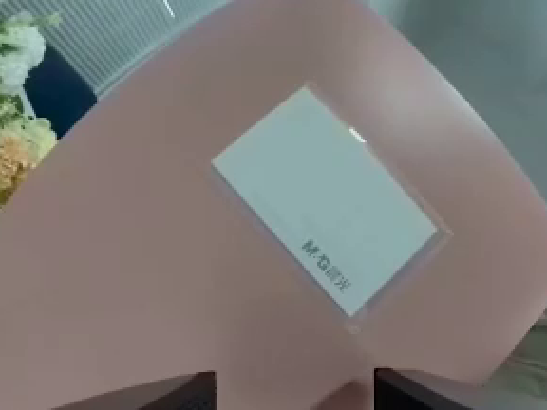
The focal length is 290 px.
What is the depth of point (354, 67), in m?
0.125
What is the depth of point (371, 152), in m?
0.122
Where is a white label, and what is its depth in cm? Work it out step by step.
Position in the image: (325, 198)
Edges: (259, 121), (397, 276)
Apparent size = sqrt((397 - 259)^2 + (276 - 121)^2) = 208 px
Actual size ≈ 8.9 cm
Distance from the camera = focal length * actual size / apparent size = 290 * 8.9 / 208 = 12.4 cm
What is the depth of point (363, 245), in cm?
11.8
